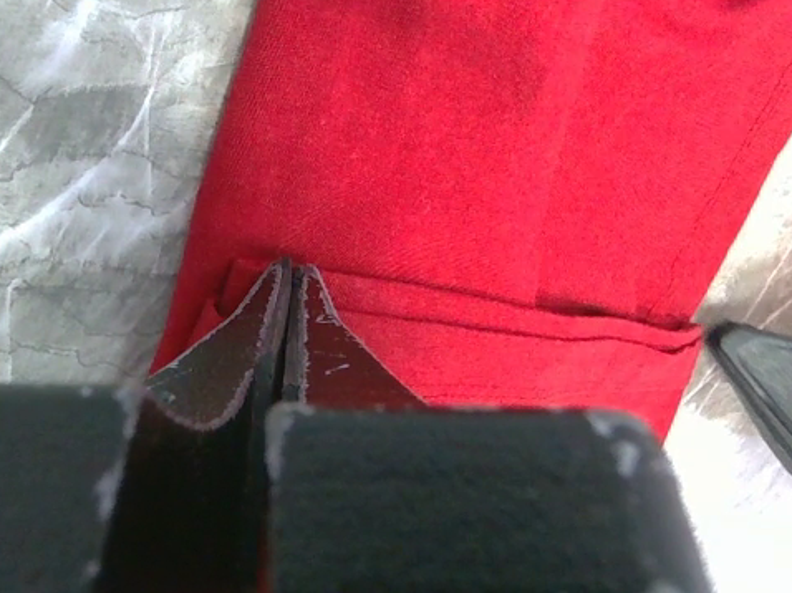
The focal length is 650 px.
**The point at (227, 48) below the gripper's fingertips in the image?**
no

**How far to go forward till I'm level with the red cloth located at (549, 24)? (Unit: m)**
0.053

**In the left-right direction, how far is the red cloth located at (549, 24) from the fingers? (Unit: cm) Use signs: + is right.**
6.1

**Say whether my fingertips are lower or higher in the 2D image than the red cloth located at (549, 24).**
lower

